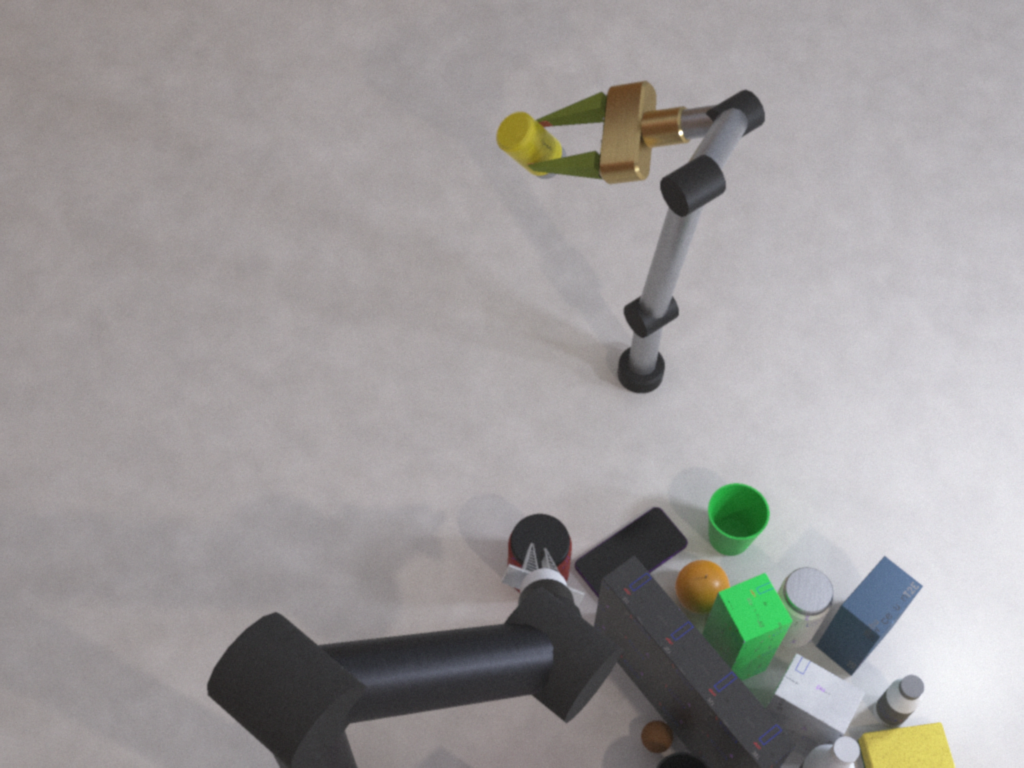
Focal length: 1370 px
The distance from the camera to the jar at (528, 142) comes out to six feet.
The depth at the box at (747, 625) is six feet.
The estimated depth of the spot at pixel (504, 145) from the camera is six feet.
The distance from the camera to the spot at pixel (721, 630) comes out to six feet.
The estimated depth of the spot at pixel (758, 507) from the camera is six feet.
The estimated depth of the spot at pixel (891, 763) from the camera is six feet.
